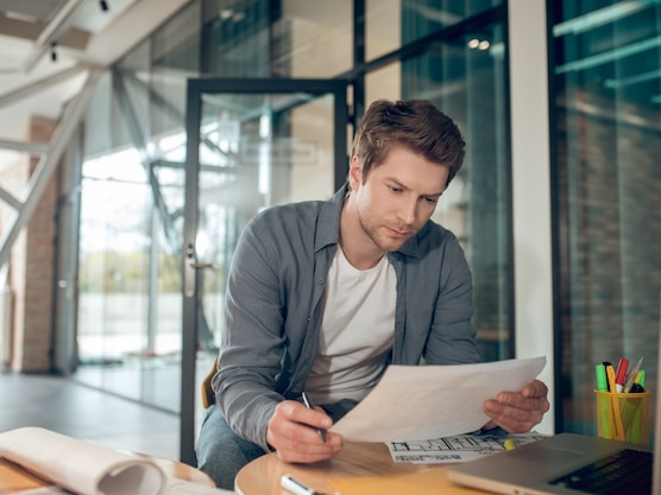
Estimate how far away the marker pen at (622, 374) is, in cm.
114.9
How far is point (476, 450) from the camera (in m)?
1.028
